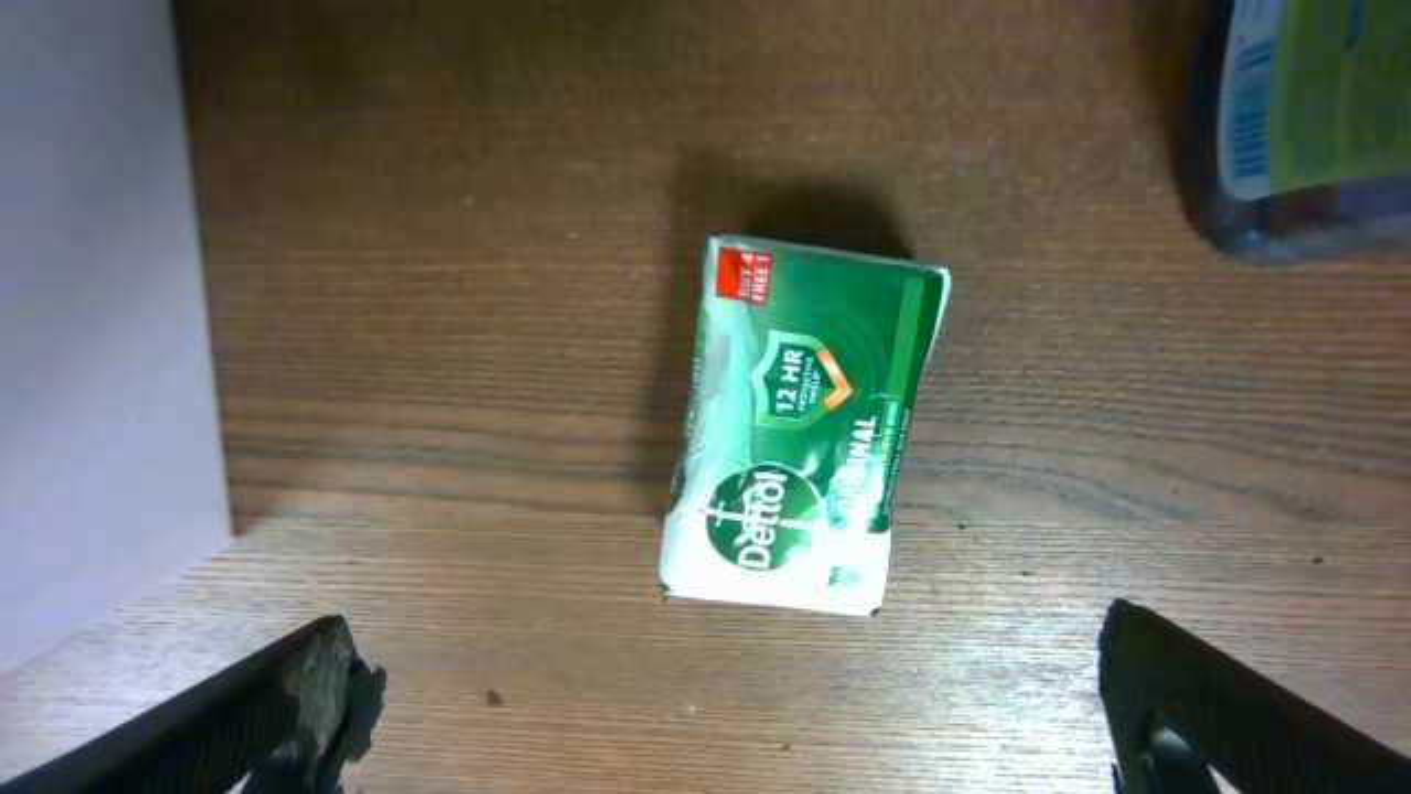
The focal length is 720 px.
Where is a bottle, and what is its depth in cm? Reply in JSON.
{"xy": [1295, 168], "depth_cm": 13.6}
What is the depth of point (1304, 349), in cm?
18.1
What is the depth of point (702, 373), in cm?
16.5
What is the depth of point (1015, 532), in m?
0.20
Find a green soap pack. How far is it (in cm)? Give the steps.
Position in the image: (821, 318)
Opposite edges: (778, 606), (830, 250)
Apparent size = √((830 − 778)² + (606 − 250)²) = 360 px
Physical size ≈ 8.6 cm
Distance from the camera = focal length × physical size / apparent size = 720 × 8.6 / 360 = 17.2 cm
